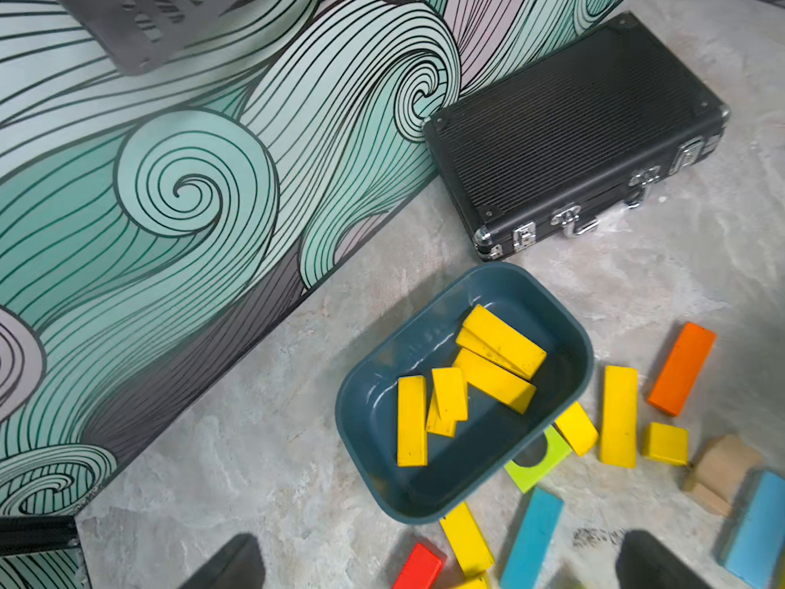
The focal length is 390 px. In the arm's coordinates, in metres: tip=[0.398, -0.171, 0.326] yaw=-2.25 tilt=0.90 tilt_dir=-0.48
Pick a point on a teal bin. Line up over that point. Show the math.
Teal bin: pixel (367, 404)
Going straight down, the gripper lands at: (520, 509)
Offset right in the image: about -0.158 m
Offset up in the image: about 0.101 m
Image right, in the arm's axes = (cos(yaw), sin(yaw)) = (cos(-2.25), sin(-2.25)) = (-0.628, -0.778)
Image up, in the arm's axes = (-sin(yaw), cos(yaw)) = (0.778, -0.628)
Move = offset right * image right + offset up * image up = -0.158 * (-0.628, -0.778) + 0.101 * (0.778, -0.628) = (0.178, 0.059) m
Target = tip + move = (0.398, -0.171) + (0.178, 0.059) = (0.576, -0.112) m
Length of the move = sqrt(0.178^2 + 0.059^2) = 0.188 m
Already lined up (within 0.02 m)? 0.188 >= 0.02, so no
